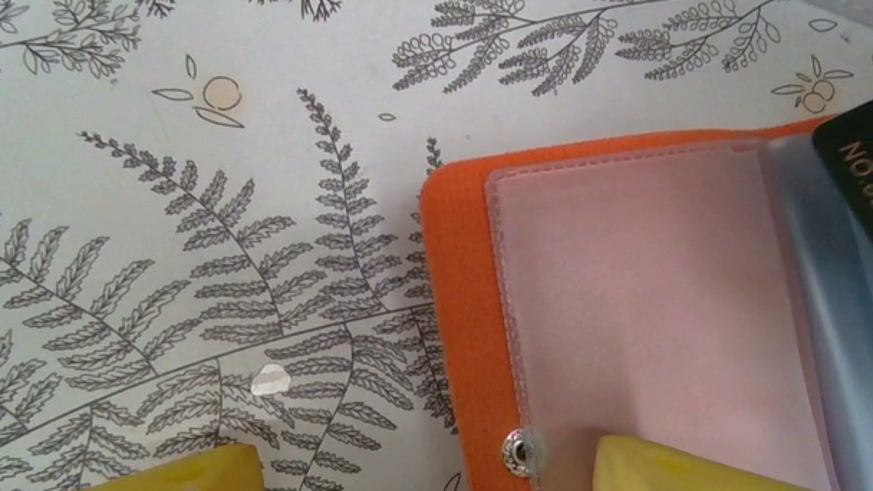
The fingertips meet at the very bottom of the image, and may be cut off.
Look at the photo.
Is the black card at column 842, row 141 rightward of where the gripper currently is? (Y/N)
Y
